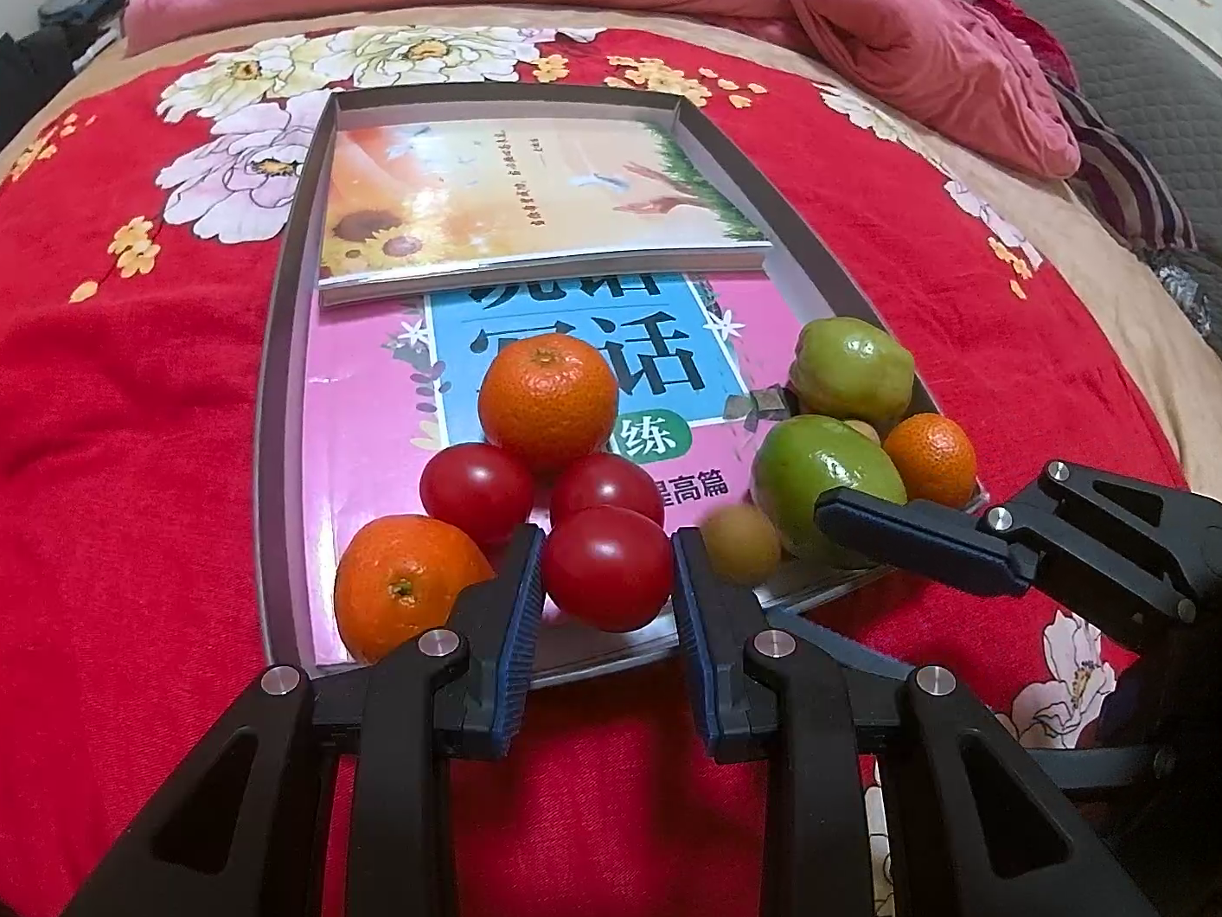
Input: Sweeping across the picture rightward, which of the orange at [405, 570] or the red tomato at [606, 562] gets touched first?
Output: the orange
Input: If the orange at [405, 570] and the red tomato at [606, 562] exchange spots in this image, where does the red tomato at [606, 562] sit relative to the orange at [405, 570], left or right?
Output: left
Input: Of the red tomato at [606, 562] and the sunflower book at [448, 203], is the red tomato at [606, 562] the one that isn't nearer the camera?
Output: no
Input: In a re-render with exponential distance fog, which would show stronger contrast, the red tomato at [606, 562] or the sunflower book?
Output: the red tomato
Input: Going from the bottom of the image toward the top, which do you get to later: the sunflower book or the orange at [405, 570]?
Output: the sunflower book
